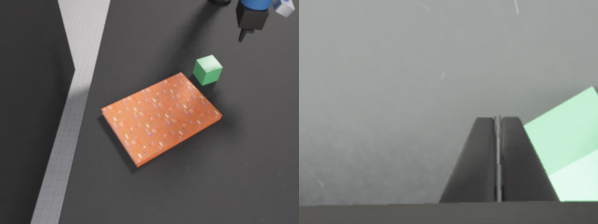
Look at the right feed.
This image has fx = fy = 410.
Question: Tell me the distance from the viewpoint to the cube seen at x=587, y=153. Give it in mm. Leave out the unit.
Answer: 174

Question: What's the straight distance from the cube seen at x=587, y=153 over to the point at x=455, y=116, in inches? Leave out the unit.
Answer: 3.1

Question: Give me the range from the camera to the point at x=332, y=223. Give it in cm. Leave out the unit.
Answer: 4.3

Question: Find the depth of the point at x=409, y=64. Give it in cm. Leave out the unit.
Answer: 21.6

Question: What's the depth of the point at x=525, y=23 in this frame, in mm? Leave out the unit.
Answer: 201

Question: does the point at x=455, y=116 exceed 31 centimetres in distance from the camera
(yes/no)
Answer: No

